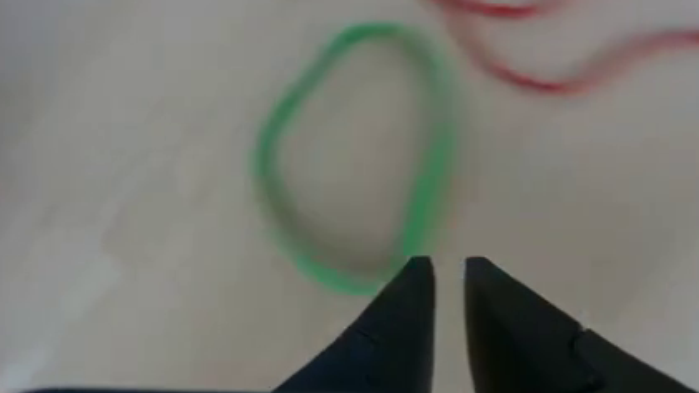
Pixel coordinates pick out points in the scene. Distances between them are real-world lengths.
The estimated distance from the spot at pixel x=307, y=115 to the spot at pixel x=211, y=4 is 3.7 centimeters.
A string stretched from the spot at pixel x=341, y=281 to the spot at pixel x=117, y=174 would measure 6.5 centimeters.
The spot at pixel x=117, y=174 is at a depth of 14.5 centimeters.
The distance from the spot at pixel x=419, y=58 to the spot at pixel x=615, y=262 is 7.2 centimeters.
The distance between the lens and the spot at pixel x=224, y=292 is 14.5 centimeters.
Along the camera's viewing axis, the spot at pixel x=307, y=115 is 13.8 centimeters out.
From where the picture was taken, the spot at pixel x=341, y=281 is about 14.1 centimeters away.
